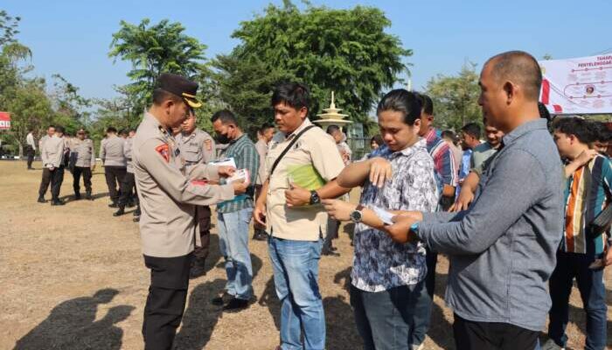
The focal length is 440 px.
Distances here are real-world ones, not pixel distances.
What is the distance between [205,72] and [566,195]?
108 feet

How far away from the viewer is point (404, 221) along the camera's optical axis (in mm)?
1803

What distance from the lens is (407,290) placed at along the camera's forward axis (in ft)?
7.17

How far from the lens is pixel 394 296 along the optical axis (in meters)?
2.18

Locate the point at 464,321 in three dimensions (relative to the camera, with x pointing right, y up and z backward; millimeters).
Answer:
(629, -580, -1729)

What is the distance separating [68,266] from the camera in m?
6.08

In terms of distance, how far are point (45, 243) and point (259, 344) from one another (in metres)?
5.27

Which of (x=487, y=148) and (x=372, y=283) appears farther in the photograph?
(x=487, y=148)

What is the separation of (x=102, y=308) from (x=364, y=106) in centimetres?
3283

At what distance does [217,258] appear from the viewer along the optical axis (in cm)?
661

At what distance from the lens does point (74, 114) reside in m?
39.6

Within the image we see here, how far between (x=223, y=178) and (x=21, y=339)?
7.85ft

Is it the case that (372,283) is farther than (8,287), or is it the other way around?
(8,287)

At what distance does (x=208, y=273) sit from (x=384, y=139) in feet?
13.8

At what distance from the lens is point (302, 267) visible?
3.11 m

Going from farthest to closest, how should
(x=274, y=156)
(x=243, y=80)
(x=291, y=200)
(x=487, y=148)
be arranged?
(x=243, y=80) > (x=487, y=148) > (x=274, y=156) > (x=291, y=200)

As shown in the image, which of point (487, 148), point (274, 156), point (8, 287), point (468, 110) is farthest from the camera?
point (468, 110)

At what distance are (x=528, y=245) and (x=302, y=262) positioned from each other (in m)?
1.79

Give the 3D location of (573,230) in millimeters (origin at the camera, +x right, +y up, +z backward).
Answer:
(2050, -426, -3352)

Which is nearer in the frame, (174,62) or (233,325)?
(233,325)

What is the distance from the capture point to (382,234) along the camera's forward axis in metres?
2.21

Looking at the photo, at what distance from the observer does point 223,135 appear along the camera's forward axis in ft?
15.6

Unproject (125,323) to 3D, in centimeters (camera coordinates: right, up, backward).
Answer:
(-174, -143, -422)
